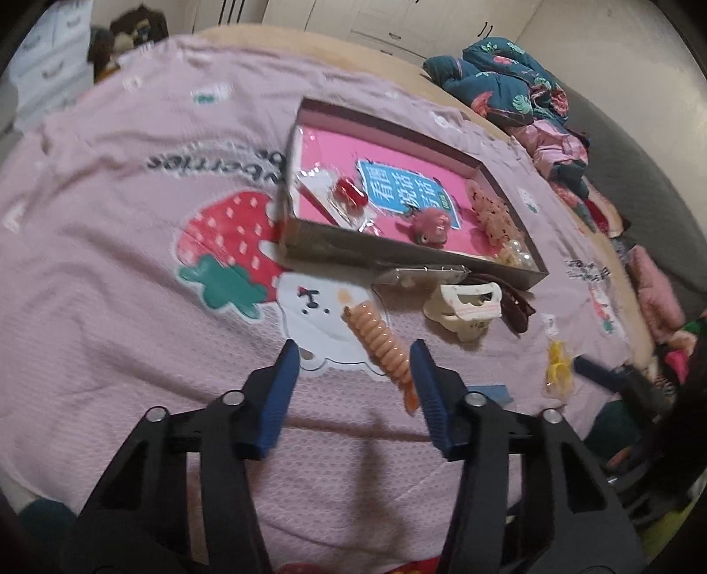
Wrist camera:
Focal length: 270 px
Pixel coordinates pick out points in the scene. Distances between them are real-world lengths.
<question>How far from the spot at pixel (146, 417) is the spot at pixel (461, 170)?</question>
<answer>About 0.47 metres.</answer>
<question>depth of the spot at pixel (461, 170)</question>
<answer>About 0.39 metres.</answer>
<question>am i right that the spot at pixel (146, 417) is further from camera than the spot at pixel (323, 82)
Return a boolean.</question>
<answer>False</answer>
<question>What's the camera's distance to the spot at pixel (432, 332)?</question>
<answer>About 0.20 metres.</answer>
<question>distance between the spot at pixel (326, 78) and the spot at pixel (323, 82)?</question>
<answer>About 0.04 metres.</answer>
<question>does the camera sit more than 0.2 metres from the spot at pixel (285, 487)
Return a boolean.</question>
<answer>False</answer>
